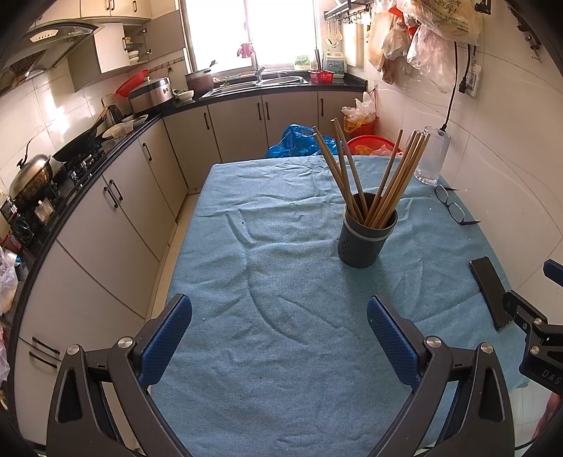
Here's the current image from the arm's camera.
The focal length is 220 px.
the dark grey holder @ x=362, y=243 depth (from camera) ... 11.6 inches
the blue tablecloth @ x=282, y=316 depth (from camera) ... 11.7 inches
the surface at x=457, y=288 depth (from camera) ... 11.4 inches
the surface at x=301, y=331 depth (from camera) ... 11.1 inches
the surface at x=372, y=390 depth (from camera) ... 8.3 inches
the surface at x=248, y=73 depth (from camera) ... 59.0 inches
